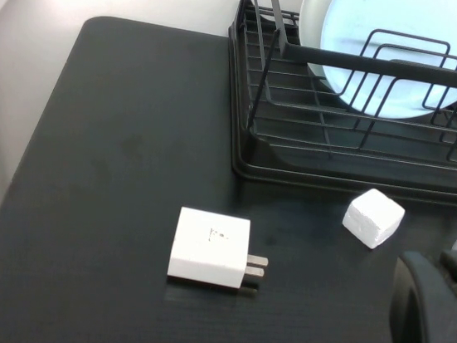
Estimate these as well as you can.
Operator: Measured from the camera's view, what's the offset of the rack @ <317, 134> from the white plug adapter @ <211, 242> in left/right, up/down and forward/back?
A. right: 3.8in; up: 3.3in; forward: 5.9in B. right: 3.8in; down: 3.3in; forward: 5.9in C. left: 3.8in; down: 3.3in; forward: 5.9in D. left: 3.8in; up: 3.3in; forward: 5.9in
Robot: A
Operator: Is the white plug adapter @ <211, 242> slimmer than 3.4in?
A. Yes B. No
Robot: A
